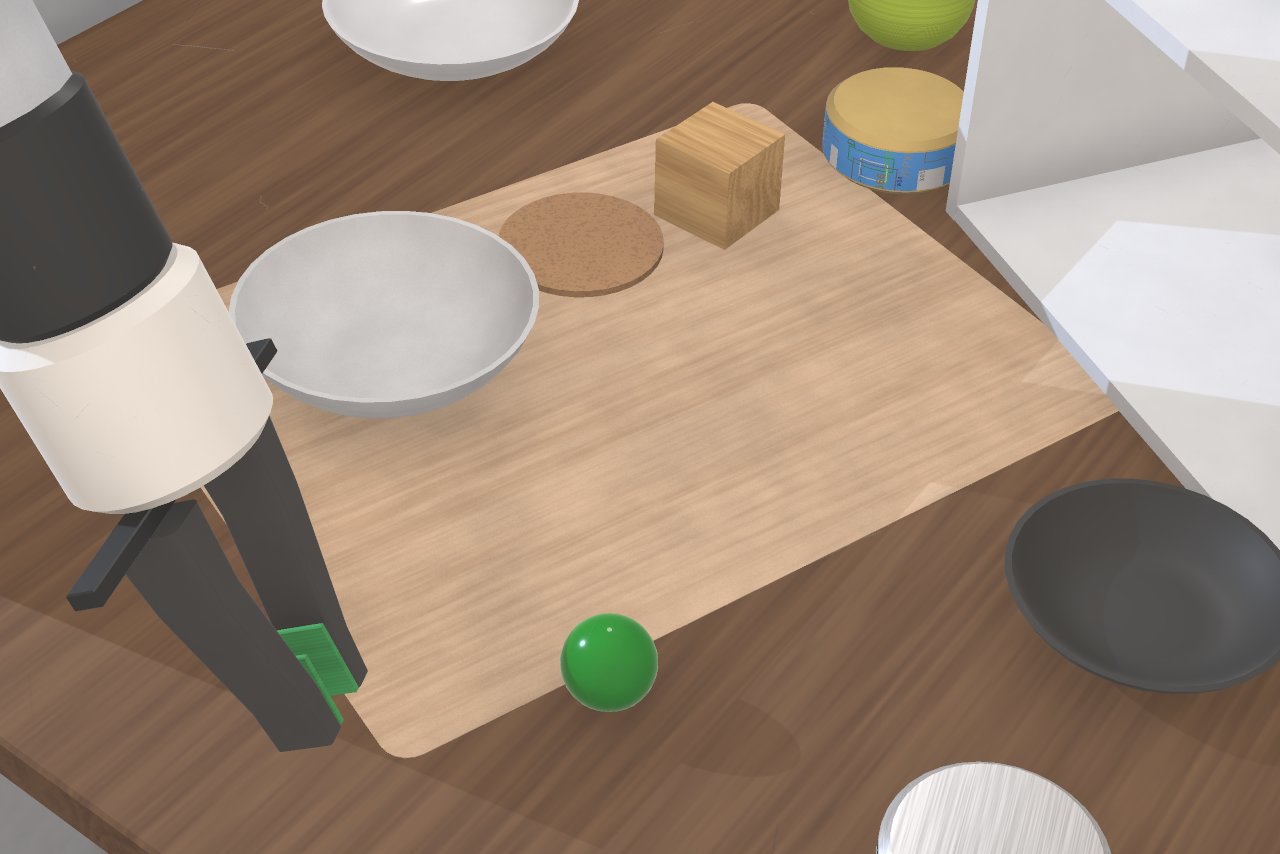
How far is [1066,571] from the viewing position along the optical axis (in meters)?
0.81

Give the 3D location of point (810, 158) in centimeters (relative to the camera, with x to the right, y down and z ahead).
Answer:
(9.8, -15.4, 105.7)

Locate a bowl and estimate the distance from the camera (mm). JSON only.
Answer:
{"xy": [387, 311], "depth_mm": 940}

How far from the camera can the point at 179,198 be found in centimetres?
101.9

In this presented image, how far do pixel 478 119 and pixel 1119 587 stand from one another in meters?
0.48

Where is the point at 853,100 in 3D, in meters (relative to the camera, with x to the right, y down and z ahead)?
(0.120, -0.184, 1.038)

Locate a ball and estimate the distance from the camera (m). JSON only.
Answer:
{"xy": [609, 662], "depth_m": 0.729}

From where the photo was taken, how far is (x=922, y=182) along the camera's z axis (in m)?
1.02

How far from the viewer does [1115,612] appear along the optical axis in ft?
2.61

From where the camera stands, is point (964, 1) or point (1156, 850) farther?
point (964, 1)

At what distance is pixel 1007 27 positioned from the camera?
94.0 cm

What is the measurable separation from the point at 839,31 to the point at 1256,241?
30.9 cm

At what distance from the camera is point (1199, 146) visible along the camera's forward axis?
104.8 cm

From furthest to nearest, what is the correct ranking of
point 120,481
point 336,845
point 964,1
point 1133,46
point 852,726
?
point 964,1 → point 1133,46 → point 852,726 → point 336,845 → point 120,481

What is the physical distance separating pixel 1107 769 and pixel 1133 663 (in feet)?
0.18

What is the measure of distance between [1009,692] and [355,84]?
0.57 metres

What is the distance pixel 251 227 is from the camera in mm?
1000

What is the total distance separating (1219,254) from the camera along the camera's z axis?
3.210 ft

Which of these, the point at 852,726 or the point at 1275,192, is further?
the point at 1275,192
